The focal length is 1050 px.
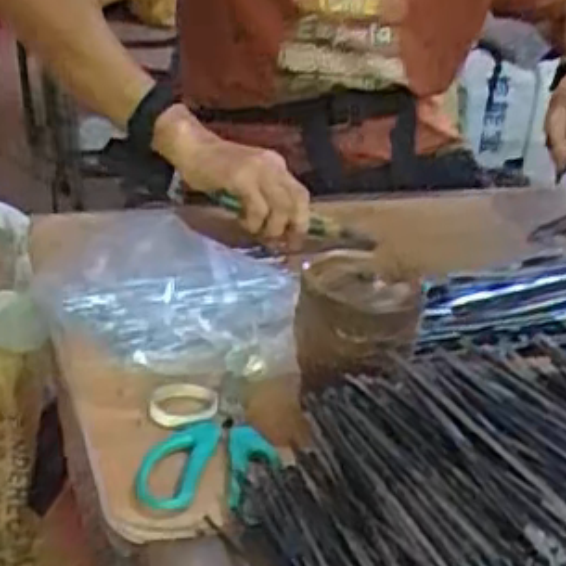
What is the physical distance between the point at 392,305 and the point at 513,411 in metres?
0.132

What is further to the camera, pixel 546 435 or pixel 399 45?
pixel 399 45

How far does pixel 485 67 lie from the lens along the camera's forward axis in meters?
2.307

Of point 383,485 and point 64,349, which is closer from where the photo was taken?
point 383,485

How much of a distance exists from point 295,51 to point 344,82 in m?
0.062

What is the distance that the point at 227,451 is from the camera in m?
0.699

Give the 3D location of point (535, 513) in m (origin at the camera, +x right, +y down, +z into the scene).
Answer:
(0.129, 0.117, 0.526)

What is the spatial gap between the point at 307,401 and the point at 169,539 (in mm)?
123

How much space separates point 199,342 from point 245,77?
631 millimetres

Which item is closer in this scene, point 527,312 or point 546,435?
point 546,435

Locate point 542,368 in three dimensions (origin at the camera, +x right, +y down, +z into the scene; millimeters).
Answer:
(154, 51, 622)

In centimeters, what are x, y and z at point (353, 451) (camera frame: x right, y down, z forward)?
(4.3, 10.1, 62.3)

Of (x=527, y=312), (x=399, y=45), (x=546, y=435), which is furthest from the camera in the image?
(x=399, y=45)

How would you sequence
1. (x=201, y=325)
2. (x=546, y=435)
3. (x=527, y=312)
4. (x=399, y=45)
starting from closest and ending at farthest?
(x=546, y=435) → (x=201, y=325) → (x=527, y=312) → (x=399, y=45)

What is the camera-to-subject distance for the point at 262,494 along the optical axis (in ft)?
2.130

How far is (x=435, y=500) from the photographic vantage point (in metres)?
0.569

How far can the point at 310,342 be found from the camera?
0.720m

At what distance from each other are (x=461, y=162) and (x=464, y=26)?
160 mm

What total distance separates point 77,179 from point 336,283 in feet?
5.417

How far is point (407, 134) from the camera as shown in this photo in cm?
121.9

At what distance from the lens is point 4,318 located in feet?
3.291

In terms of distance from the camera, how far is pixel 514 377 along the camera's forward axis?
61.7 cm

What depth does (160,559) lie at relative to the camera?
601 millimetres
